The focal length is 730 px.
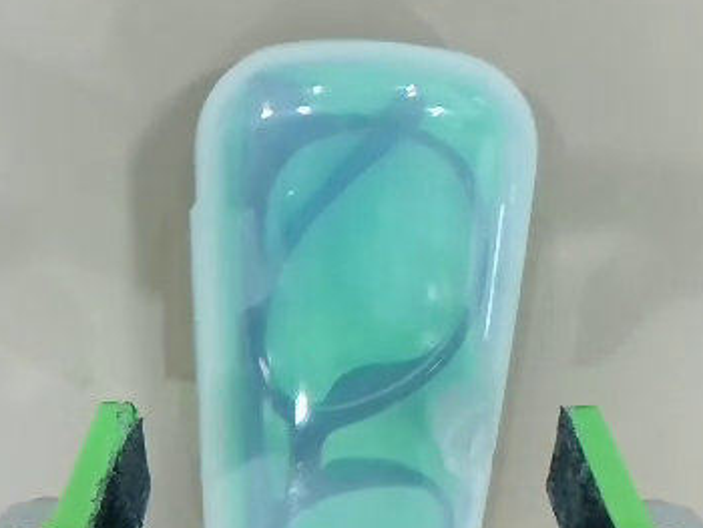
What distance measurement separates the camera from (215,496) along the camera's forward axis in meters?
0.18

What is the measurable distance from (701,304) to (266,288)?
106mm

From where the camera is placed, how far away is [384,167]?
14.7 centimetres

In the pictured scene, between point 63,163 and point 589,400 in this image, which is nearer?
point 63,163

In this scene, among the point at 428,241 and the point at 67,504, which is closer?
the point at 67,504

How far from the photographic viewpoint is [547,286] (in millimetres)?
163

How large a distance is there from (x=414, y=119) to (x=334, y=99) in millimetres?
17

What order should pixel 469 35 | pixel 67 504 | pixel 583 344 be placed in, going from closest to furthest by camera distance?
pixel 67 504 → pixel 469 35 → pixel 583 344

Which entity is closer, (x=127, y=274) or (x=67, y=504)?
(x=67, y=504)

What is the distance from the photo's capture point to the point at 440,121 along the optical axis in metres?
0.14

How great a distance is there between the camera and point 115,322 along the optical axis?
6.42 inches

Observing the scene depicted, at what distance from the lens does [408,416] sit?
16.6 centimetres

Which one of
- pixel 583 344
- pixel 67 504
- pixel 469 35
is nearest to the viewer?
pixel 67 504

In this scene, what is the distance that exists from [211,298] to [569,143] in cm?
8.5

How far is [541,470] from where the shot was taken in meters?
0.18

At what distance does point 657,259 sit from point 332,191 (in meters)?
0.08

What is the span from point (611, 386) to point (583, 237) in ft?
0.14

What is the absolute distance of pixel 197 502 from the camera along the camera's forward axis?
0.595ft

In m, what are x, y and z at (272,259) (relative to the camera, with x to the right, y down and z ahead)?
(-0.017, -0.001, 0.153)

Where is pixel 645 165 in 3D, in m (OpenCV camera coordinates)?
(0.066, -0.022, 0.154)

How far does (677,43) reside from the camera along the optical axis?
14.4 centimetres

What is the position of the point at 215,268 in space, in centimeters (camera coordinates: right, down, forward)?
(-2.9, 0.1, 15.5)

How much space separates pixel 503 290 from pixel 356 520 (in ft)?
0.23
